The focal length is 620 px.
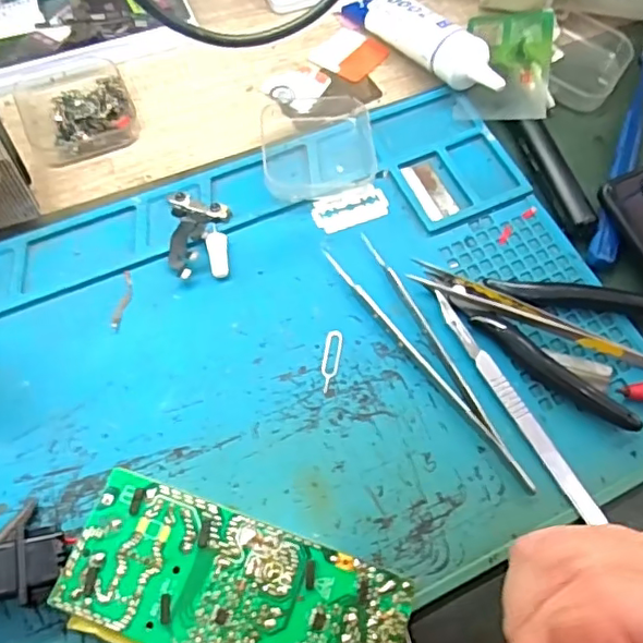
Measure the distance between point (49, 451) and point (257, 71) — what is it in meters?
0.259

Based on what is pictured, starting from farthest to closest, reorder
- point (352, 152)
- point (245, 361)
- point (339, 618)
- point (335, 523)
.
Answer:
point (352, 152) > point (245, 361) > point (335, 523) > point (339, 618)

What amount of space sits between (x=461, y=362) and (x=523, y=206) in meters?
0.108

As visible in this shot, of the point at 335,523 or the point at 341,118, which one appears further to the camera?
the point at 341,118

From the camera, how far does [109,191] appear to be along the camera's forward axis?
354 mm

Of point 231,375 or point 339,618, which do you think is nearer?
point 339,618

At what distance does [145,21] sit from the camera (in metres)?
0.405

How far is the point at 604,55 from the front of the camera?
0.406 metres

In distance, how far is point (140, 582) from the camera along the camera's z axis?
24.3cm

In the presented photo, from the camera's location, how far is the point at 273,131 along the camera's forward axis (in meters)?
0.372

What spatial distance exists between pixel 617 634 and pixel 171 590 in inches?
6.21

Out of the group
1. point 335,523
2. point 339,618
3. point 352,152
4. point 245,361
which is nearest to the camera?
point 339,618

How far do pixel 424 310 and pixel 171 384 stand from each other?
131 mm

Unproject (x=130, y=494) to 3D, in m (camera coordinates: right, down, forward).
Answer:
(-0.079, 0.072, 0.258)

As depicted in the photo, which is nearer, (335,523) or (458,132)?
(335,523)

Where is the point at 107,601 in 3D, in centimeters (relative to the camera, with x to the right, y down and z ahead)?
(-8.3, 10.8, 24.0)

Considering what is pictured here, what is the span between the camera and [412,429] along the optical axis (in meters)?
0.299

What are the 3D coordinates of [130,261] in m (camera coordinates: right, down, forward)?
(-0.101, -0.032, 0.327)

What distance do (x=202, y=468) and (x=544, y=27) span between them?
0.331 metres

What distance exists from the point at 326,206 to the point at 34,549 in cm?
22.0

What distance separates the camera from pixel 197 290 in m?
0.322

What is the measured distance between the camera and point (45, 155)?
359 mm

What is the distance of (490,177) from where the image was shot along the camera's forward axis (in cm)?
36.0
